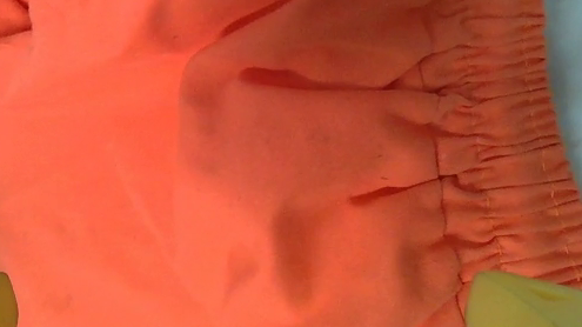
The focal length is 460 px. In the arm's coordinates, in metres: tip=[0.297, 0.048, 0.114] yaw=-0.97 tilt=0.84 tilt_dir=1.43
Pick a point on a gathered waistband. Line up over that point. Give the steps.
Gathered waistband: at (497, 68)
Where the gripper would land: (371, 247)
Offset right in the picture ≈ 0.035 m
Offset up in the picture ≈ 0.054 m
Picture right, in the arm's axes = (cos(yaw), sin(yaw)) = (cos(-0.97), sin(-0.97)) = (0.565, -0.825)
Picture up, in the arm's axes = (-sin(yaw), cos(yaw)) = (0.825, 0.565)
Move = offset right × picture right + offset up × picture up = 0.035 × (0.565, -0.825) + 0.054 × (0.825, 0.565) = (0.064, 0.002) m
New position = tip + move = (0.297, 0.048) + (0.064, 0.002) = (0.361, 0.050) m
Distance to move = √(0.064² + 0.002²) = 0.064 m
Lined up already (within 0.02 m)? 0.064 ≥ 0.02, so no
